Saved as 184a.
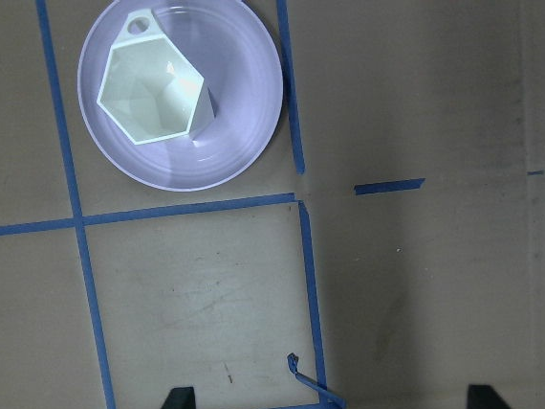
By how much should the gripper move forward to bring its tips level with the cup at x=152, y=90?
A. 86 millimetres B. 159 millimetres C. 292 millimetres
C
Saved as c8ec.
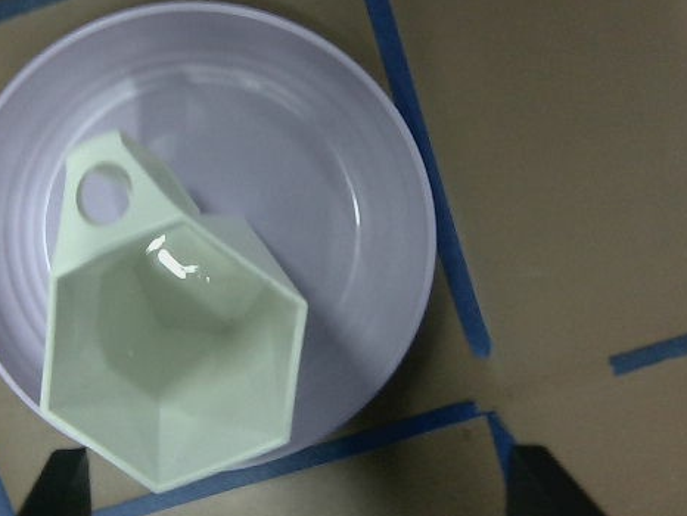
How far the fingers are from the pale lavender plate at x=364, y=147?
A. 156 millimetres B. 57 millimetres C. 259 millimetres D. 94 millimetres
A
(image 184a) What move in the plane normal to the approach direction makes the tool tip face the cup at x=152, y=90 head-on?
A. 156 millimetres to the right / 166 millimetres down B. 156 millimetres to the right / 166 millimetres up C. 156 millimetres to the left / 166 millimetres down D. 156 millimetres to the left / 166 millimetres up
D
